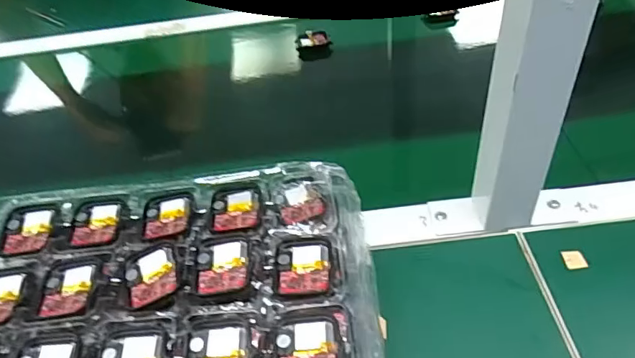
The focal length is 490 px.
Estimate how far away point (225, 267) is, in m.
0.309
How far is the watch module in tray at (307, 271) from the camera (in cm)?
31.2
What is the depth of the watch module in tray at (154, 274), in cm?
31.4
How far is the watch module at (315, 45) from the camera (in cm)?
68.9
